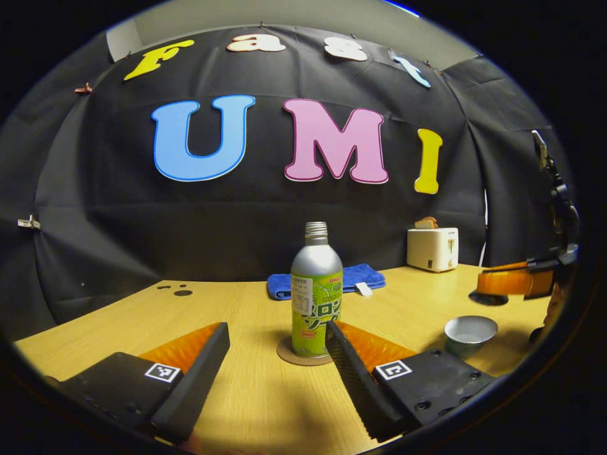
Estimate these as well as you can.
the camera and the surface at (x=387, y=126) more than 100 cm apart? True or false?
False.
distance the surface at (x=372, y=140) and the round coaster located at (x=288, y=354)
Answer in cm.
It's about 66.8 cm.
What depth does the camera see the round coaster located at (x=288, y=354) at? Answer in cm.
Estimated at 22.0 cm.
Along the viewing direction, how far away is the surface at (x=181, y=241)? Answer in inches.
Maybe 19.8 in.
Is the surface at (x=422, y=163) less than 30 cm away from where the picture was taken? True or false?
False.
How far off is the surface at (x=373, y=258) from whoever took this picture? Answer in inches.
Roughly 27.1 in.
